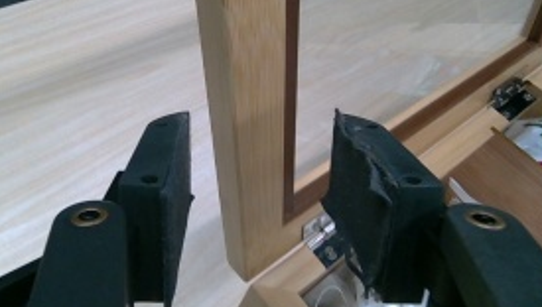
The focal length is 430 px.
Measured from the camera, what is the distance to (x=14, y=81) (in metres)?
0.271

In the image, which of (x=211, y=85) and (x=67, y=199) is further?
(x=67, y=199)

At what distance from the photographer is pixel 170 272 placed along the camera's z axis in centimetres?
8.1

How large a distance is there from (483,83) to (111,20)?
261mm

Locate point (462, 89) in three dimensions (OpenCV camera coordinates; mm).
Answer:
(92, -31, 215)

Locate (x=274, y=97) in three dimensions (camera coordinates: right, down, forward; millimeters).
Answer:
(1, -15, 116)

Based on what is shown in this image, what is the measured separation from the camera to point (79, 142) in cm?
25.6

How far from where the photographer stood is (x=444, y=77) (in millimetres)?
209

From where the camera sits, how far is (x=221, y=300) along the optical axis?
224 mm

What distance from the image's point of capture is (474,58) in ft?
0.719

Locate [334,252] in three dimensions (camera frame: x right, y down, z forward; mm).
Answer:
(24, 38, 172)

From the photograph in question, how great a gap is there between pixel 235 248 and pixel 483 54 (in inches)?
6.44

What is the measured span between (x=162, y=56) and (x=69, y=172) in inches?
4.50

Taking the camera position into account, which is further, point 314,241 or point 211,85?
point 314,241

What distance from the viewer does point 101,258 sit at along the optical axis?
60mm

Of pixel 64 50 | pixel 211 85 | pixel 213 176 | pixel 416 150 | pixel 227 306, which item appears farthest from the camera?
pixel 64 50

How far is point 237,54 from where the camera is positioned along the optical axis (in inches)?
3.90

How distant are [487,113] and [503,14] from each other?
5.0cm

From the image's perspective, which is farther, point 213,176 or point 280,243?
point 213,176

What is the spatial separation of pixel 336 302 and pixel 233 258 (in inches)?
1.71

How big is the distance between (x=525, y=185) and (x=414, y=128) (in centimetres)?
7.1

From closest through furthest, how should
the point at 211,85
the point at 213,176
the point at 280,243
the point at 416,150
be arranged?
1. the point at 211,85
2. the point at 280,243
3. the point at 416,150
4. the point at 213,176

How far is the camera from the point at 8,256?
0.693ft
